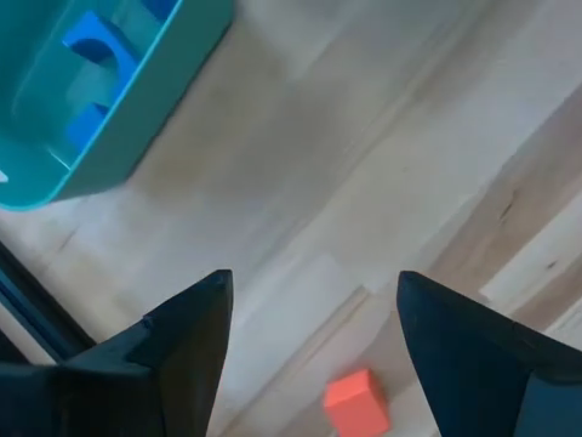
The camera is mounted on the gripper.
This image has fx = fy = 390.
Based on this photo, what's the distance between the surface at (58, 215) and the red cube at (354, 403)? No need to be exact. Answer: 0.25 metres
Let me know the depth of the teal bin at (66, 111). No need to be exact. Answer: 0.29 metres
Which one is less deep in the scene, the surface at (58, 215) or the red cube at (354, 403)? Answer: the red cube at (354, 403)
